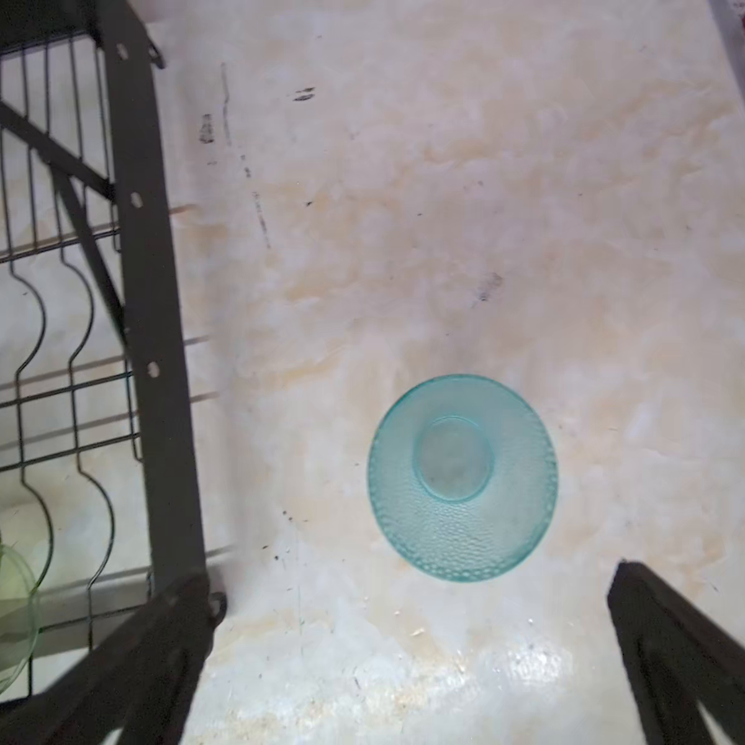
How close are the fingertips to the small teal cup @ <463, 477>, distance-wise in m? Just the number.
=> 0.076
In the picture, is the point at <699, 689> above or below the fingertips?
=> below
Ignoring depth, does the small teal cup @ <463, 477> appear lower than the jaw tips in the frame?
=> no
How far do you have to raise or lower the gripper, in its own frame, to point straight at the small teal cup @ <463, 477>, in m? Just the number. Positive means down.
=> 0.025
